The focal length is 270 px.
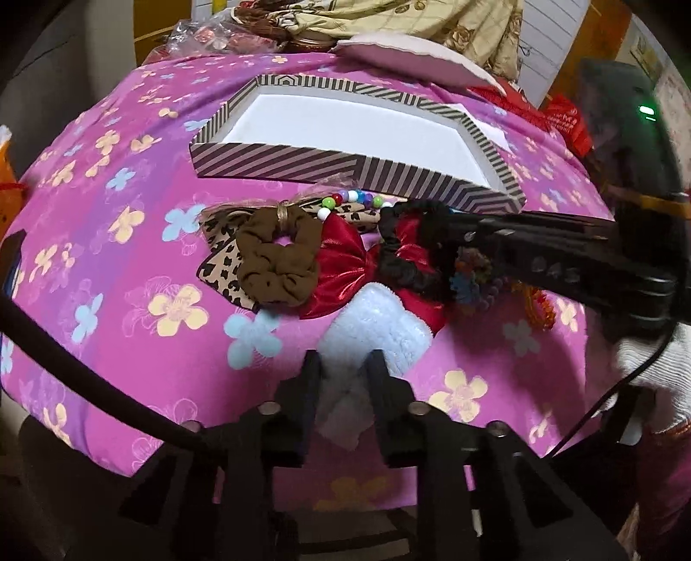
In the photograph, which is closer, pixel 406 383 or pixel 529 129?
pixel 406 383

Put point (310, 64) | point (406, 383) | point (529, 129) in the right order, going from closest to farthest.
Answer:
1. point (406, 383)
2. point (310, 64)
3. point (529, 129)

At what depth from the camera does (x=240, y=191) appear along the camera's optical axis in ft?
0.670

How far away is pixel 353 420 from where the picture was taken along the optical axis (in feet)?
0.392

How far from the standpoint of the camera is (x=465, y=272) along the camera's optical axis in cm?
17.9

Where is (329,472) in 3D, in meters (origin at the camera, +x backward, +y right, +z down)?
(-0.119, -0.009, 0.099)

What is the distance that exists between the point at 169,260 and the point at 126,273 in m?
0.040

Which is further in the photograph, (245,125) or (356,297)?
(245,125)

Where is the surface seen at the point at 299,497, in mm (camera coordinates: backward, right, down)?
(-109, -25, 112)

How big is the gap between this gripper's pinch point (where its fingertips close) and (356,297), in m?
0.032

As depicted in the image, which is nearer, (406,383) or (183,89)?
(406,383)

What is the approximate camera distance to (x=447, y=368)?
16.0cm

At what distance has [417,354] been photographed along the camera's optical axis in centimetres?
13.0

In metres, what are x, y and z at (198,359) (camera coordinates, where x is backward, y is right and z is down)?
(-0.135, -0.087, 0.041)

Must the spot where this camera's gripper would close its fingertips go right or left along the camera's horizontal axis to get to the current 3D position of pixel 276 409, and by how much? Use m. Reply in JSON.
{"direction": "left", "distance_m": 0.022}

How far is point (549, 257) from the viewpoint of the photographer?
0.074 meters

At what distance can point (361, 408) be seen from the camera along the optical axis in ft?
0.389

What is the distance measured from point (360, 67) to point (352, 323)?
648 mm

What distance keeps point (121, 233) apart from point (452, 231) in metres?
0.254

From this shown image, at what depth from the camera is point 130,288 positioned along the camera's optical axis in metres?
0.144

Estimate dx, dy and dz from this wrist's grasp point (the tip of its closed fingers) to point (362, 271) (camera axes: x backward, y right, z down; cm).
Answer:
(-3.3, 1.0, -4.6)

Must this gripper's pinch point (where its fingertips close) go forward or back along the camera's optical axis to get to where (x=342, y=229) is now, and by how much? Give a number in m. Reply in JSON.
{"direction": "forward", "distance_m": 0.033}

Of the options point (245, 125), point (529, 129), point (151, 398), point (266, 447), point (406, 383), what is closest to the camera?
point (266, 447)

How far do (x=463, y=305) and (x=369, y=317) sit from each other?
98 millimetres

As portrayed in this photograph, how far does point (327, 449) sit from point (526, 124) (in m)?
0.783

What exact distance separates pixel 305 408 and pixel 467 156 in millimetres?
370

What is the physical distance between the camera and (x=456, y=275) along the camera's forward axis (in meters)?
0.174
